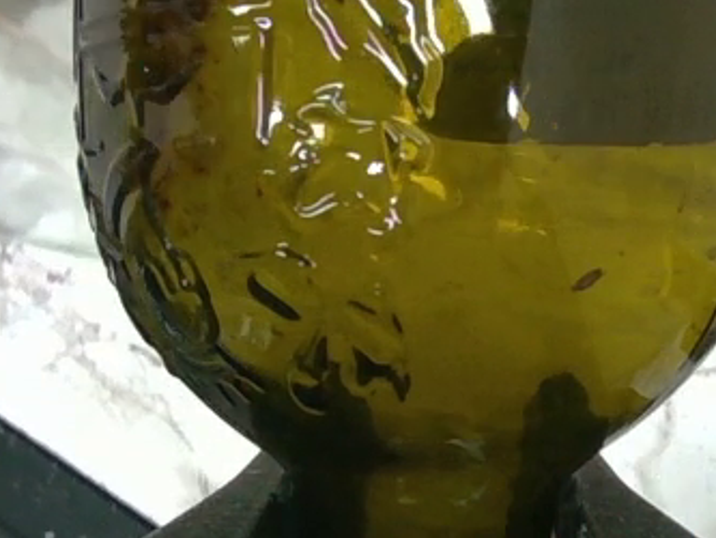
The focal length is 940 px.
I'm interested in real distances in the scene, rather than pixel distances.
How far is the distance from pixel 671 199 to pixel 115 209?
0.058 metres

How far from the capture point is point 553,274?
92 mm

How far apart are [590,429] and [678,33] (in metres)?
0.043

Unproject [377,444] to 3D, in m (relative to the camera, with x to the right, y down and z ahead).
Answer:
(0.002, 0.019, 0.102)

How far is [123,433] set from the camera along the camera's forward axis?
466 millimetres

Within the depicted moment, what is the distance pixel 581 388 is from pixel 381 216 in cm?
2.8

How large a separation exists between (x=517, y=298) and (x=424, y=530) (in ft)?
0.103

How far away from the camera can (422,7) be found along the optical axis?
88mm

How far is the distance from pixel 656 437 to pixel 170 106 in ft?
1.069

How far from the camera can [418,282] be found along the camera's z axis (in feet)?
0.302

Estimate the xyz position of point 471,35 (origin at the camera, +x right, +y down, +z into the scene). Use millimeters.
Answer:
(11, -22, 87)

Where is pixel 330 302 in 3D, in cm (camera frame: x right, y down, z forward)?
(-0.2, 0.3, 9.4)

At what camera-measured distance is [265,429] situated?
0.106m

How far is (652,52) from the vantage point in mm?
89

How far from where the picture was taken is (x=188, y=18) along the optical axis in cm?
9.4

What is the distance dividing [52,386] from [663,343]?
431 millimetres

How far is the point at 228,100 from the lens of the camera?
93mm

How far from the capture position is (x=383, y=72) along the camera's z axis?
0.089 m
